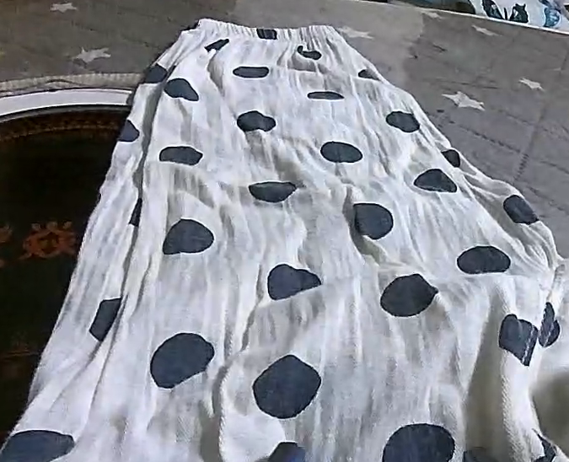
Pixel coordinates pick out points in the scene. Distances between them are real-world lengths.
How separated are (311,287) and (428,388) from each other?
0.07 m

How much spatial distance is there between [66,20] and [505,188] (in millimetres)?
338

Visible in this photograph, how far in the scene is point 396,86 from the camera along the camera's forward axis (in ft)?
1.33

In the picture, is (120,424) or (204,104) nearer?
(120,424)

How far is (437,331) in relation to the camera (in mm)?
196

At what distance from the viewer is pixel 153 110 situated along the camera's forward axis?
0.33m

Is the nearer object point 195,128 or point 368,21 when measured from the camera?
point 195,128

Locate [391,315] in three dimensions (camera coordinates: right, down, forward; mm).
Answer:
(36, 28, 207)

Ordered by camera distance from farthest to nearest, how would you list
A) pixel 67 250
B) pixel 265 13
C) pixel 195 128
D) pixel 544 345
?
pixel 265 13 → pixel 195 128 → pixel 67 250 → pixel 544 345

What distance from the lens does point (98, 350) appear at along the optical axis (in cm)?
19.3

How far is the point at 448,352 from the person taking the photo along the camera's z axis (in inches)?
7.43

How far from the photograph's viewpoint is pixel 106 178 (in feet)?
0.90

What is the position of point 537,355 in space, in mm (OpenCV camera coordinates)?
(84, 41, 194)

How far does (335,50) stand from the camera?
16.30 inches

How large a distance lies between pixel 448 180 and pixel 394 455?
0.17 m

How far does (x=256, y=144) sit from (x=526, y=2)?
1935 millimetres

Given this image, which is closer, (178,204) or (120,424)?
(120,424)

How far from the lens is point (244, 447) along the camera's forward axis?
16.1 centimetres

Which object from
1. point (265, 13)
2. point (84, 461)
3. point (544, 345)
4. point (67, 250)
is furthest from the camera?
point (265, 13)

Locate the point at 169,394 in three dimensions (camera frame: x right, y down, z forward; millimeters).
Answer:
(-35, 47, 179)

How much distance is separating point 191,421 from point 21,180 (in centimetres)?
16.0

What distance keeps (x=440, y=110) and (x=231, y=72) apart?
0.13 meters

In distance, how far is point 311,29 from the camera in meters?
0.43
